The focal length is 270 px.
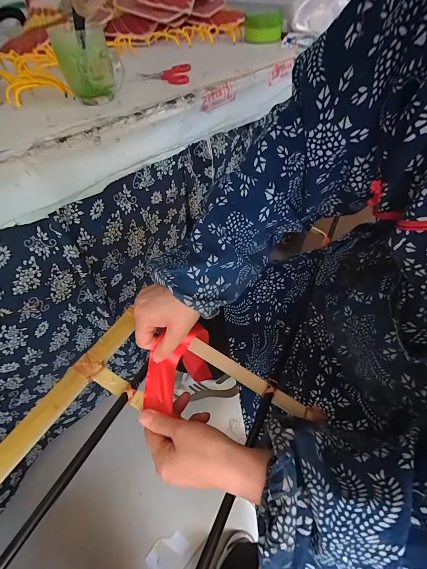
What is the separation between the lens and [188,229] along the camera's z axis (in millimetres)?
693

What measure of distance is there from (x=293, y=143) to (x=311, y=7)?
0.712 m

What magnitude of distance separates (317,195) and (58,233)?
390 millimetres

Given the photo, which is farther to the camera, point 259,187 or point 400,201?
point 259,187

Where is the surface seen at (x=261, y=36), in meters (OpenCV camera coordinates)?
(0.129, -0.668, 0.727)

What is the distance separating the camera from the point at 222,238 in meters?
0.299

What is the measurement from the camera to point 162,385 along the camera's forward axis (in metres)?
0.321

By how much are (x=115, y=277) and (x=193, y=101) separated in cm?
37.6

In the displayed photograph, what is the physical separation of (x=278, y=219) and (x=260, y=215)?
4.5cm

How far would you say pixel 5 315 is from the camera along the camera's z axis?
0.456m

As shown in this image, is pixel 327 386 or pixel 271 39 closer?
pixel 327 386

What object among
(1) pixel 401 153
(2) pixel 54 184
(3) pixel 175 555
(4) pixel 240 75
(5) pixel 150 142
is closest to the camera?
(1) pixel 401 153

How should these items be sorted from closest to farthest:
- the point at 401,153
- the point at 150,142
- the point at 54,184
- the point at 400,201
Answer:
the point at 401,153, the point at 400,201, the point at 54,184, the point at 150,142

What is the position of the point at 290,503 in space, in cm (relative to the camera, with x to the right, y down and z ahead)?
(5.7, 16.2, 20.1)

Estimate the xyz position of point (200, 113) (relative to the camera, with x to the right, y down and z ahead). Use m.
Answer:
(-0.025, -0.325, 0.514)

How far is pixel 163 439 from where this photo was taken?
28.8 cm

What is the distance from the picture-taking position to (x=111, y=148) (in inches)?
16.87

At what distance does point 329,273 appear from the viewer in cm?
44.5

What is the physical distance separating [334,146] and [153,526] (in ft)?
3.071

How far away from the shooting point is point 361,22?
0.219 m

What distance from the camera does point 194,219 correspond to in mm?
660

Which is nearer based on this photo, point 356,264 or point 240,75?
point 356,264

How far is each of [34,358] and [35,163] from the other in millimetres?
384
